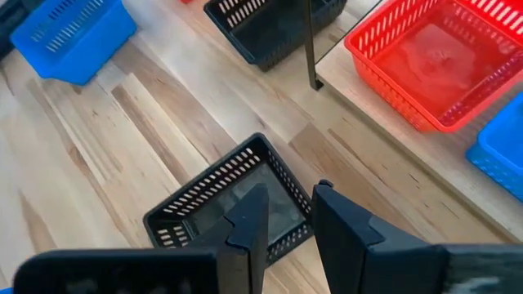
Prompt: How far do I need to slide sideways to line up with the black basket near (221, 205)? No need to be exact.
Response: Should be 63 millimeters to the left.

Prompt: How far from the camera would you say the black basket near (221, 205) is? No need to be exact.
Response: 315 millimeters.

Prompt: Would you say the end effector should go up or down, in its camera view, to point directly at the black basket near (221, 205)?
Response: Go down.

